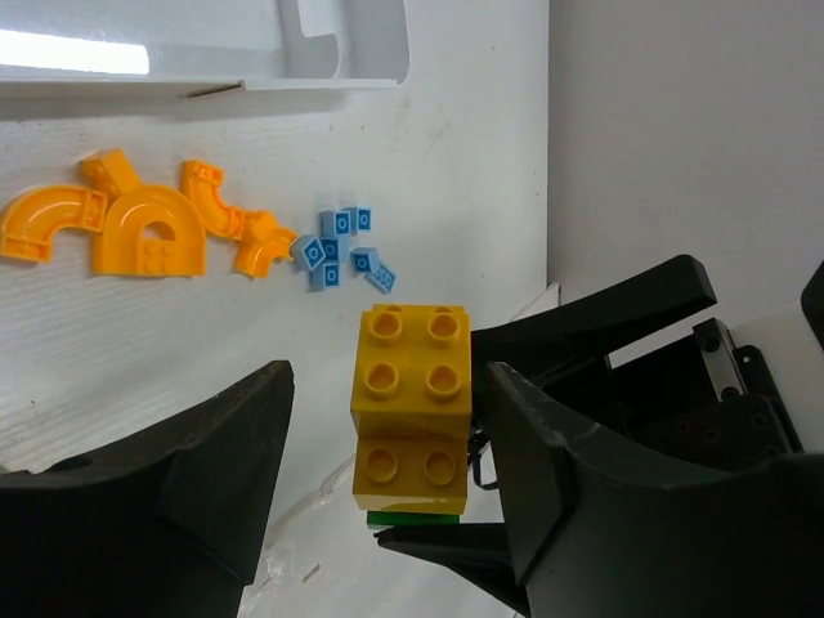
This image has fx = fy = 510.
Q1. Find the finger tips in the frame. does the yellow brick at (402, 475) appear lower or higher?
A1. The yellow brick at (402, 475) is lower in the frame.

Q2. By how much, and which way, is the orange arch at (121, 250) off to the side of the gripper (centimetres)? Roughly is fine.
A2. Maybe 12 cm left.

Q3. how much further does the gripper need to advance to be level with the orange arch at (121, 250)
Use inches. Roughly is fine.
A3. 3 in more.

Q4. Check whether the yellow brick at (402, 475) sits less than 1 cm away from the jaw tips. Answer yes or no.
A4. no

